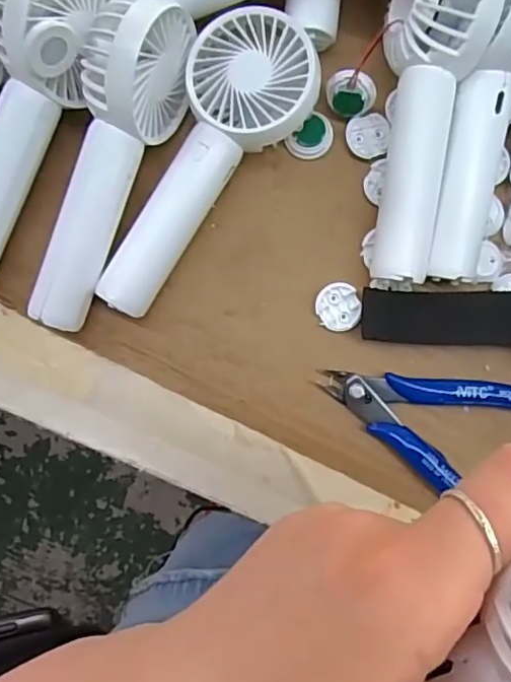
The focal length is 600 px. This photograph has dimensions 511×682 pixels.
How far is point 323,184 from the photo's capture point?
0.292 meters

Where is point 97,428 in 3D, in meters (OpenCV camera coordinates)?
(-0.074, 0.041, 0.283)

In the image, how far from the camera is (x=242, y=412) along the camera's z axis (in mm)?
285

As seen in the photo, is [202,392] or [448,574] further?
[202,392]

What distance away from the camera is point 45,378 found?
28.4cm

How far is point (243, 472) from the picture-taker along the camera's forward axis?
0.926 ft

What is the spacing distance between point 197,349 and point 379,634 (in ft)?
0.614

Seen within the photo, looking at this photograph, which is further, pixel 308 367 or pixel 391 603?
pixel 308 367

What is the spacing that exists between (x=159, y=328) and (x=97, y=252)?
4.5 centimetres

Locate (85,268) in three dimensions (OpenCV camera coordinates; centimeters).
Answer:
(-7.5, -3.2, 26.5)

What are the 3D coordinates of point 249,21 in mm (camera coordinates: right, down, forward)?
(-2, -139, 263)

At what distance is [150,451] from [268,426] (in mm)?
57

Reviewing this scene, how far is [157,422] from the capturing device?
28.3 cm

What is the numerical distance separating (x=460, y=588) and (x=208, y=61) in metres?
0.238

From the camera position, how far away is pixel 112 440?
283 millimetres

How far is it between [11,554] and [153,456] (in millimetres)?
825

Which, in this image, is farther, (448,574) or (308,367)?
(308,367)

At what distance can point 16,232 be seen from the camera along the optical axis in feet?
0.927

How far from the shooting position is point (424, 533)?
0.121 meters

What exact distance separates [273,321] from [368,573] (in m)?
0.175

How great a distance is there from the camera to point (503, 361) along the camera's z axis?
11.35 inches
